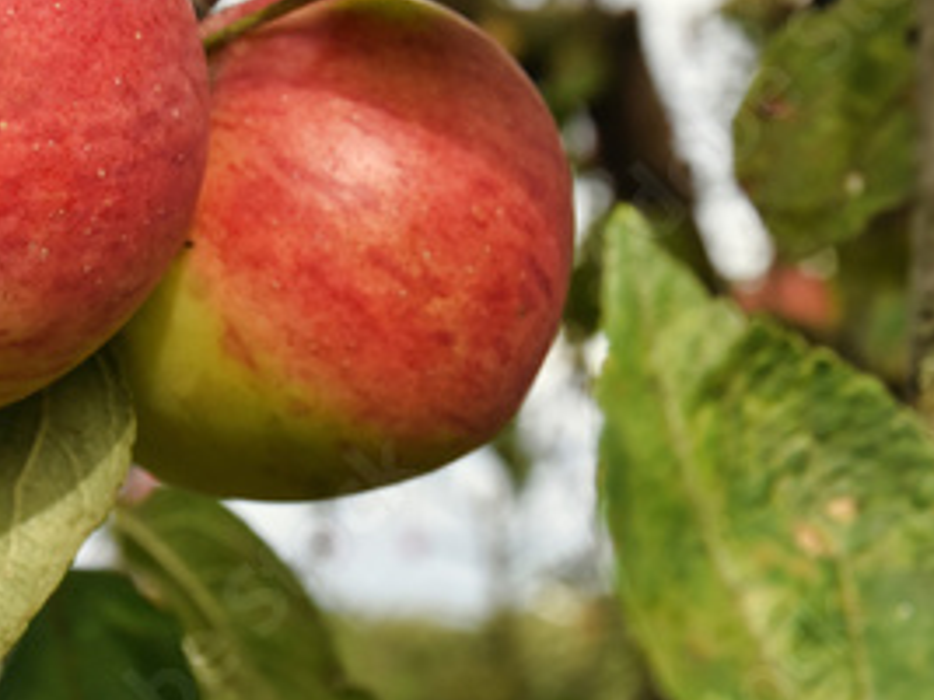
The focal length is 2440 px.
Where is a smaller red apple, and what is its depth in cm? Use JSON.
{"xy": [355, 257], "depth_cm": 29.2}
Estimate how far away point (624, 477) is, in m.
0.20
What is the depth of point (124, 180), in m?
0.27
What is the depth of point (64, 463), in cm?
28.5
